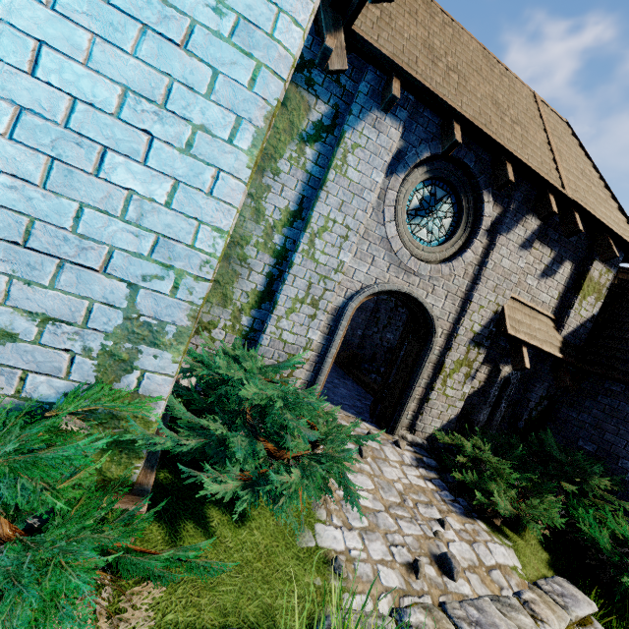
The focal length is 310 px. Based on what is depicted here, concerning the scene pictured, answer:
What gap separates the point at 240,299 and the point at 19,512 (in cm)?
398

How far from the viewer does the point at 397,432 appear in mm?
6570

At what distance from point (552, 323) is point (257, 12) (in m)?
8.55

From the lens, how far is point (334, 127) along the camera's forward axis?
530 cm

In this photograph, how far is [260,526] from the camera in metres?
3.19

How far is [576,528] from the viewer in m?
5.69

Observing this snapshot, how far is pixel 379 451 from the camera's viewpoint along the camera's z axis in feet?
18.5

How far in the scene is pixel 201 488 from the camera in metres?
3.18

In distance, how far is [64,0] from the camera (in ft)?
5.86

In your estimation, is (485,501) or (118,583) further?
(485,501)

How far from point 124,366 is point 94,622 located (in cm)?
147

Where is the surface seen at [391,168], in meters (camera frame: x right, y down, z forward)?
(1.38, -2.61, 5.63)

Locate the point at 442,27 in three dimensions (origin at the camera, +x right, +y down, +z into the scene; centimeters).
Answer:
(271, -607, 664)

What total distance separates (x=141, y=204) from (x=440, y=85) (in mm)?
5707

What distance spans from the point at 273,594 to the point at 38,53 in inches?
164

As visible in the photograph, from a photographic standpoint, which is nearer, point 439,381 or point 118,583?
point 118,583

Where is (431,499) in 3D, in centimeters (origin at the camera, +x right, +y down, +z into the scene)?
(187, 295, 501)

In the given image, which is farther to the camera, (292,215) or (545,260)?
(545,260)

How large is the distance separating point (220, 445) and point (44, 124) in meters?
2.55

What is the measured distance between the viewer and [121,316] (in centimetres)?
216

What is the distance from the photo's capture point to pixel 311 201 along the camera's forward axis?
5.40m

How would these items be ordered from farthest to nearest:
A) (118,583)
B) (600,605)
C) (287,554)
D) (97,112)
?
1. (600,605)
2. (287,554)
3. (118,583)
4. (97,112)

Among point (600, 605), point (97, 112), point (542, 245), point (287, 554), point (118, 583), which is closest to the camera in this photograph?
point (97, 112)
